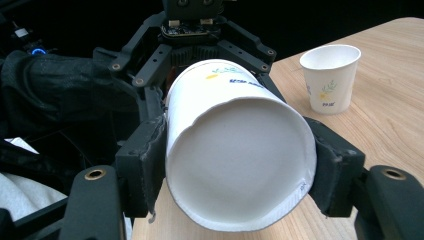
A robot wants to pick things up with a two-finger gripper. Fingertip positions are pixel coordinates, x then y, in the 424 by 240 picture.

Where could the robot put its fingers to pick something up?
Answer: [[295, 78], [367, 70]]

